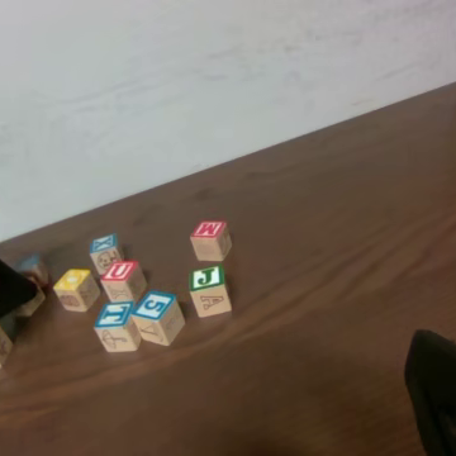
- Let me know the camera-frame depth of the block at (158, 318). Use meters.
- 0.326 meters
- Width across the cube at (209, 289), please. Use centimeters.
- 3.0 centimeters
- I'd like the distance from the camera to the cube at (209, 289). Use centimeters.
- 34.3 centimeters
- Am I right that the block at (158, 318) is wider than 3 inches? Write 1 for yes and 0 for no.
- 0
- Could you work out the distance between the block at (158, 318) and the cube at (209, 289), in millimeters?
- 49 millimeters
